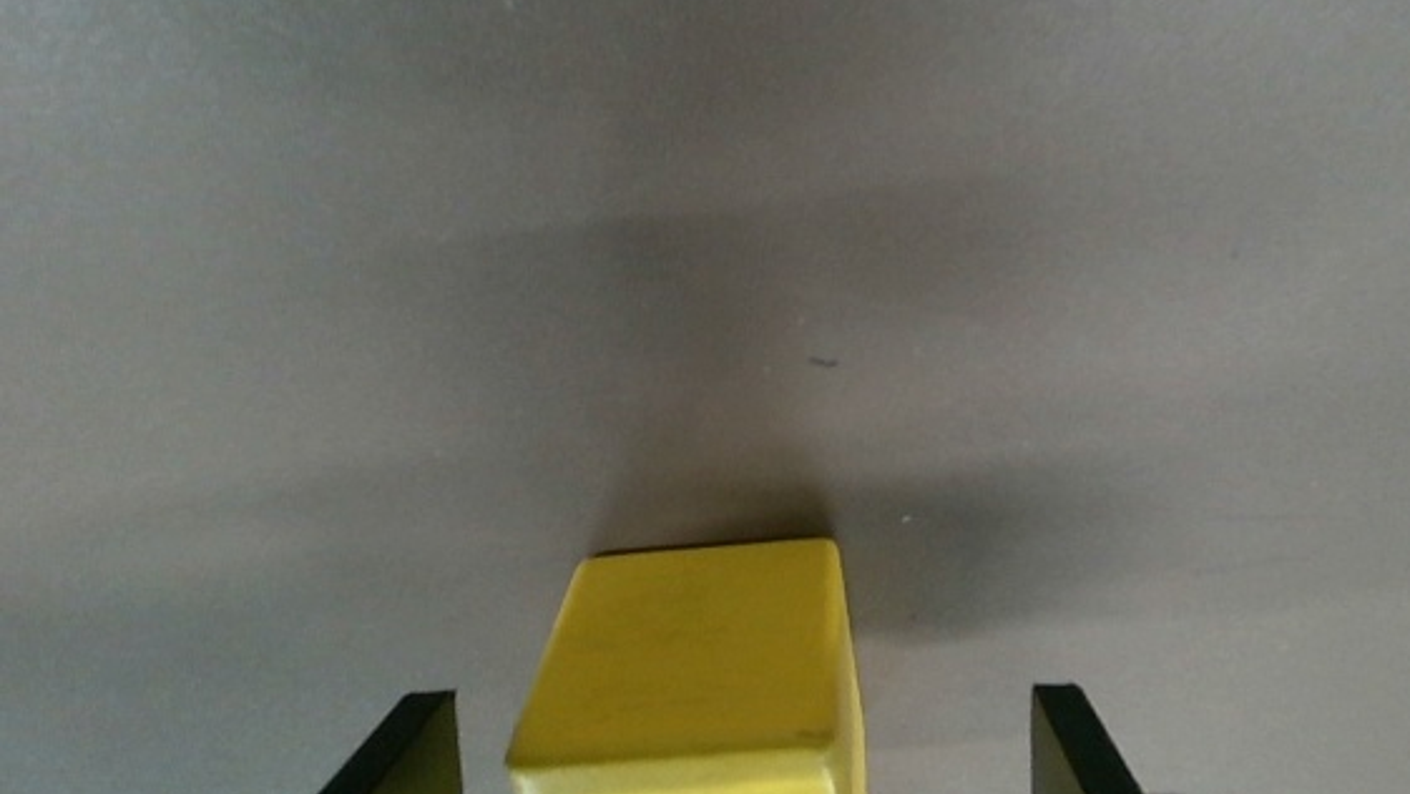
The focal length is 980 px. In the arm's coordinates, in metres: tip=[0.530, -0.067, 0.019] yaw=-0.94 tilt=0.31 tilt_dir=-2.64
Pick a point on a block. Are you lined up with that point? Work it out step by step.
Block: pixel (702, 737)
Spot straight below the gripper: (746, 704)
Gap right in the image: about -0.004 m
Gap up in the image: about 0.009 m (as if seen from straight overhead; perspective puts the point's pixel below the landing spot)
Image right, in the arm's axes = (cos(yaw), sin(yaw)) = (cos(-0.94), sin(-0.94)) = (0.590, -0.808)
Image up, in the arm's axes = (-sin(yaw), cos(yaw)) = (0.808, 0.590)
Move = gap right * image right + gap up * image up = -0.004 * (0.590, -0.808) + 0.009 * (0.808, 0.590) = (0.005, 0.009) m
Target = tip + move = (0.530, -0.067) + (0.005, 0.009) = (0.535, -0.058) m
Distance to move = sqrt(0.005^2 + 0.009^2) = 0.010 m
Lined up (within 0.02 m)? 0.010 < 0.02, so yes
